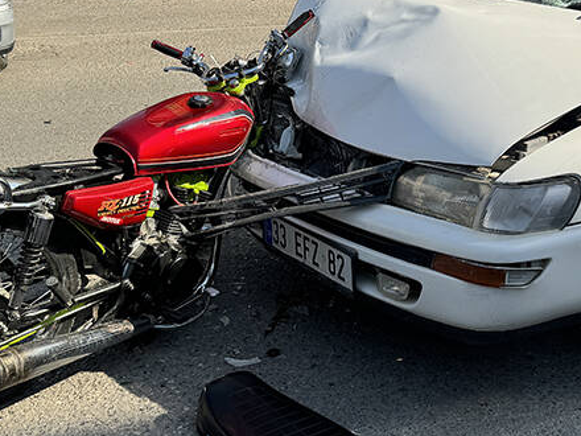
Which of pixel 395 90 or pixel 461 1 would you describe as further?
pixel 461 1

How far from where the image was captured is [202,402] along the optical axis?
11.5ft

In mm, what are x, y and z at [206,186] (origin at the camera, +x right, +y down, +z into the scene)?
(-310, -117, 3925)

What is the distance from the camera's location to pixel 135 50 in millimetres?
9459

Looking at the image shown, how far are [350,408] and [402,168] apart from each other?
0.84m

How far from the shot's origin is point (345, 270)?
11.5ft

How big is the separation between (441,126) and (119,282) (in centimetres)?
127

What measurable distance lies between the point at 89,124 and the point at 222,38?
2.98 meters

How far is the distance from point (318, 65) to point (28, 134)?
11.2ft

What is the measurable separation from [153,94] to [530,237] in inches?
197

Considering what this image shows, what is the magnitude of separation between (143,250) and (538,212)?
1405 millimetres

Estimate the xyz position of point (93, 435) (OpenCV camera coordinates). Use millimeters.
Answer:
(-639, 708, 3476)

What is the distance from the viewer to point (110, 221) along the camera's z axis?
3.59m

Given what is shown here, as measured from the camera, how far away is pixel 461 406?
352 centimetres

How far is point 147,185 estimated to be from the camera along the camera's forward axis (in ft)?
12.1

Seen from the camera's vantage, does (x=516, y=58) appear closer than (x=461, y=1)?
Yes

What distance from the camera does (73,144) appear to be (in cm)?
656

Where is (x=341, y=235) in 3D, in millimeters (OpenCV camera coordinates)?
(175, 60, 3544)

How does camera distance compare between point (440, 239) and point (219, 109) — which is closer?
point (440, 239)

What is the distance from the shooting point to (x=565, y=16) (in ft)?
13.1

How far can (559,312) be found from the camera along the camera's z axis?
3284 mm
